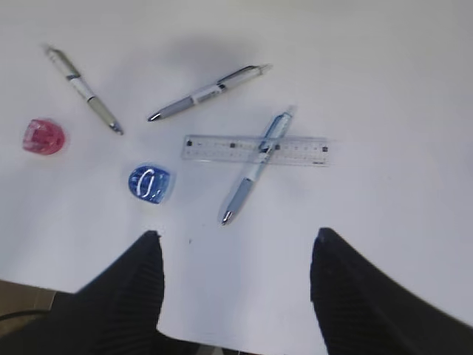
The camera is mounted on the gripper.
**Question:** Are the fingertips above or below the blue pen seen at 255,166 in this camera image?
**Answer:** below

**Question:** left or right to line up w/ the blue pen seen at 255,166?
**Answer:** right

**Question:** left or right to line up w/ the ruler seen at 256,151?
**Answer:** right

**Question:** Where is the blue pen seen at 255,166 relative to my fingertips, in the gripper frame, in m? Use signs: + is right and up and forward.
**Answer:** (0.027, -0.092, 0.256)

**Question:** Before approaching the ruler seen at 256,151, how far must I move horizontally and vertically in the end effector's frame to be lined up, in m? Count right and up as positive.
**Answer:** (0.029, -0.078)

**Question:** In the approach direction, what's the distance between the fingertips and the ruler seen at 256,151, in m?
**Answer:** 0.266

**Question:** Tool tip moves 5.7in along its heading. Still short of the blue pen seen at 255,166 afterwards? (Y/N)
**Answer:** Y

